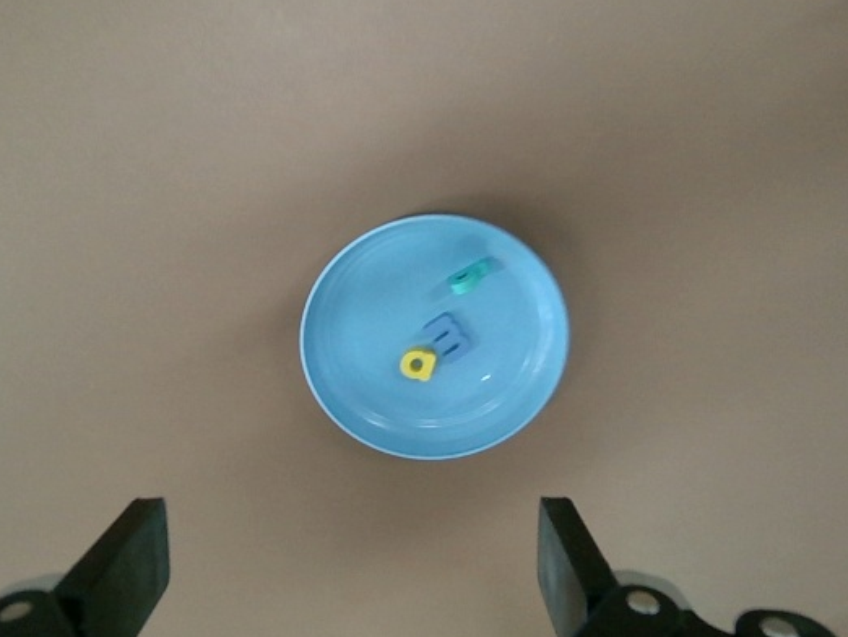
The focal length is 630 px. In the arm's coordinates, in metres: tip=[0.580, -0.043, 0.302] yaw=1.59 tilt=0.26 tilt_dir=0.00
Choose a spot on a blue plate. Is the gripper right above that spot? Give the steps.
Blue plate: at (358, 346)
Going straight down, the gripper lands at: (379, 223)
Error right in the picture ≈ -0.020 m
Error up in the picture ≈ -0.103 m
Picture right, in the arm's axes = (cos(yaw), sin(yaw)) = (cos(1.59), sin(1.59)) = (-0.019, 1.000)
Picture up, in the arm's axes = (-sin(yaw), cos(yaw)) = (-1.000, -0.019)
Move = error right × picture right + error up × picture up = -0.020 × (-0.019, 1.000) + (-0.103) × (-1.000, -0.019) = (0.103, -0.018) m
Target = tip + move = (0.580, -0.043) + (0.103, -0.018) = (0.683, -0.061) m
Length of the move = √(0.103² + (-0.018)²) = 0.105 m
Lined up (within 0.02 m)? 0.105 ≥ 0.02, so no
